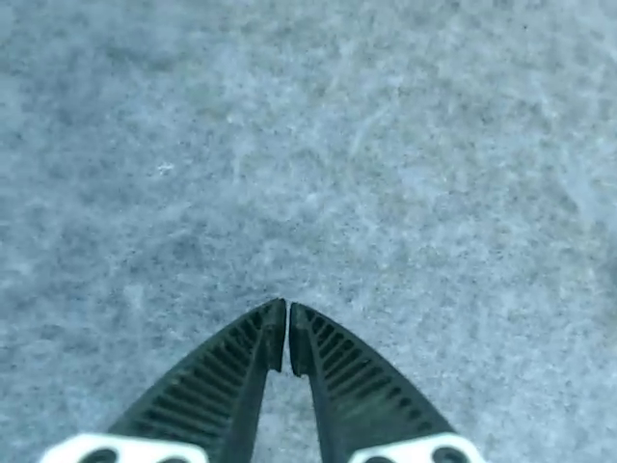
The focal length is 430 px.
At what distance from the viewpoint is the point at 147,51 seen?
14.2 centimetres

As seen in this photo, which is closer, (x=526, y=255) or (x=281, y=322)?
(x=281, y=322)

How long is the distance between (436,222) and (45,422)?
5.31 inches

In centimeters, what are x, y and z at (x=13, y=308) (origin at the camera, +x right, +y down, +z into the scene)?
(-9.4, 2.3, 13.3)

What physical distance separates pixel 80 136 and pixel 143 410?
0.095 meters

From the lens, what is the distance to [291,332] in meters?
0.117

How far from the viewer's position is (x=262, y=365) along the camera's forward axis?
0.108m

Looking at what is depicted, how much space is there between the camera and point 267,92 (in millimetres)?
142

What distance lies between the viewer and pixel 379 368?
0.322ft

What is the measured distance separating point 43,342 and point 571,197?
17.2 cm

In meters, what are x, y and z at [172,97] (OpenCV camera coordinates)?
(-0.048, -0.043, 0.141)

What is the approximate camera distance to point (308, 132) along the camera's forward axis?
0.142m

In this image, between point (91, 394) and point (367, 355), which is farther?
point (91, 394)

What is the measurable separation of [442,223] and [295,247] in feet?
0.157

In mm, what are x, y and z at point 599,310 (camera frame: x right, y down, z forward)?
(89, 25, 139)

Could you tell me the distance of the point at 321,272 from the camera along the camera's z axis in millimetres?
138

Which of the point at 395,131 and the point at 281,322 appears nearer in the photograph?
the point at 281,322

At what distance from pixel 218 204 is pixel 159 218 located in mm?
19

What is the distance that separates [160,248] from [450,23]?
12.1cm

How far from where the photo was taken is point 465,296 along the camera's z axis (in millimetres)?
138

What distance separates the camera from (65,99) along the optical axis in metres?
0.140
